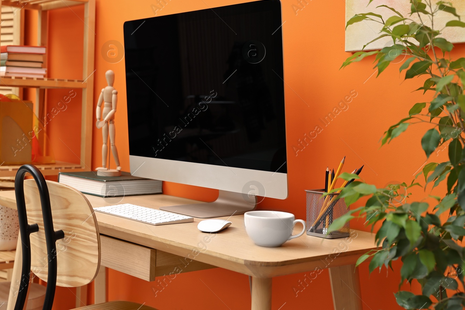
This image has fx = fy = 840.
How far does the green book seen at (x=110, y=184) lie from the point of view of this shot? Answer in metres. Leave out the unit.
2.34
Could you tell me how long the green book seen at (x=110, y=184) is in the real world? Answer in metres. Leave out the unit.
0.29
Where along the depth axis is the wooden mannequin figure seen at (x=108, y=126), counting from the camera? Answer in metres. Leave out the unit.
2.48
What's the z-distance of the computer monitor seen at (x=209, y=103) from the camera? Answer in metres. Leave out the unit.
2.11
how long is the thing, the wooden mannequin figure seen at (x=108, y=126)
Answer in metres. Leave out the unit.
0.31
